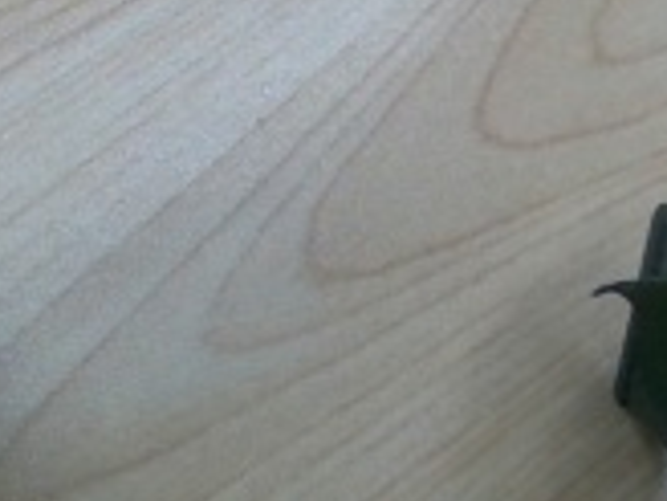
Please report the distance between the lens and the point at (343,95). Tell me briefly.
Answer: It's 0.139 m away.
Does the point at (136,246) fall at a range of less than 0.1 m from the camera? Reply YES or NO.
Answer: NO
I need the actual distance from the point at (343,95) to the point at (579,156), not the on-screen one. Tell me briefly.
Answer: Just about 0.036 m.
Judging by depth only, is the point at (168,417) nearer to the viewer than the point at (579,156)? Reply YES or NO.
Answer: YES
